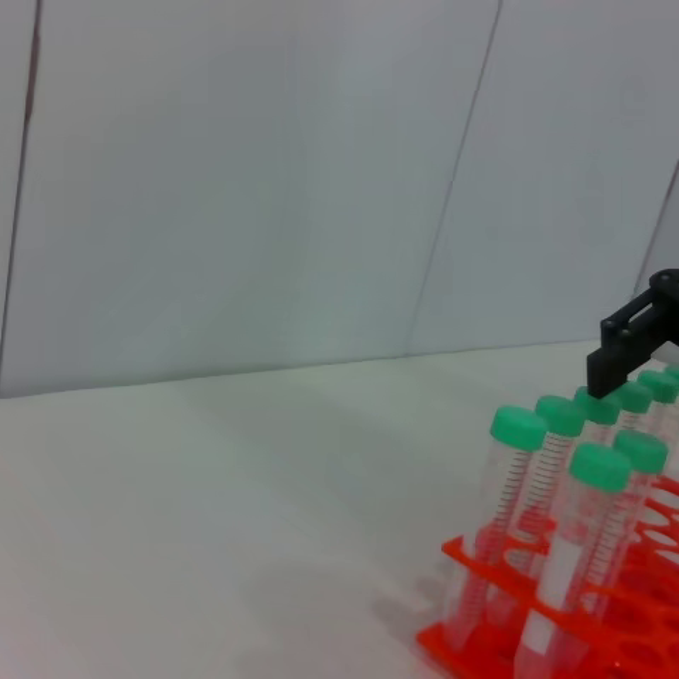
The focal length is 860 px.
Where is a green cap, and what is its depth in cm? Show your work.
Location: (518, 427)
Endpoints: (512, 445), (526, 409)
Size in the image = sqrt((526 - 512)^2 + (445 - 409)^2) = 39 px
True size: about 1.6 cm
Distance from the camera = focal length * true size / size in the image = 860 * 1.6 / 39 = 35.3 cm
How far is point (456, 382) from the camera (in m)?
0.767
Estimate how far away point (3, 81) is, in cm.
47.8
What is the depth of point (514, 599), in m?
0.373
